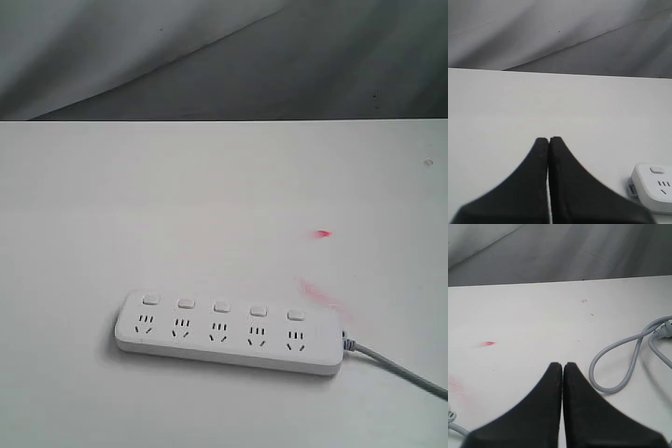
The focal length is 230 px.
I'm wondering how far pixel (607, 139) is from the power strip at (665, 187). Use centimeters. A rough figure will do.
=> About 15 cm.
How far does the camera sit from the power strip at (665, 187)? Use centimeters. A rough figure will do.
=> About 32 cm.
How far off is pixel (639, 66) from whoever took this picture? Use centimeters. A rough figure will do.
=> About 111 cm.
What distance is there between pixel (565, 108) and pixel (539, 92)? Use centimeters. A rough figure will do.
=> About 10 cm.
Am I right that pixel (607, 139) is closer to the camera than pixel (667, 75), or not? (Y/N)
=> Y.
